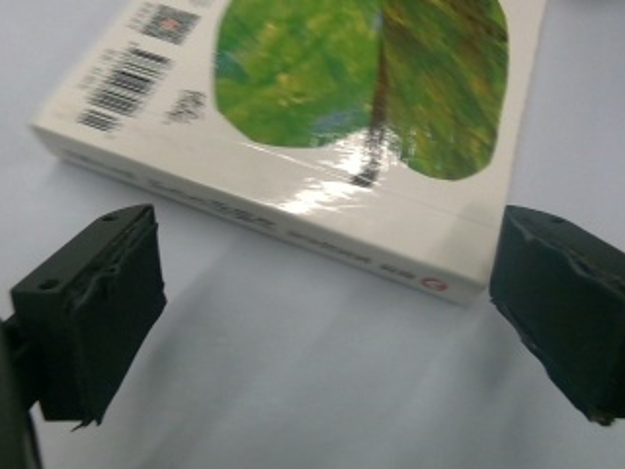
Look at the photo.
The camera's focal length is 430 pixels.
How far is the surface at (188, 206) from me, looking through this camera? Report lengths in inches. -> about 5.0 in
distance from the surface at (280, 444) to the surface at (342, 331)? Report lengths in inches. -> about 1.3 in
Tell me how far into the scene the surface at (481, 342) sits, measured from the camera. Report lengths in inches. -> about 4.5 in
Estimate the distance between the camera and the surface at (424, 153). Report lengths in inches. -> about 4.7 in
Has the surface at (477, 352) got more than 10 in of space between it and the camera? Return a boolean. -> false
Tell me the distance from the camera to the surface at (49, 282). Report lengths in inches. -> about 2.6 in
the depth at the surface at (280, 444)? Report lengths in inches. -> about 4.0 in
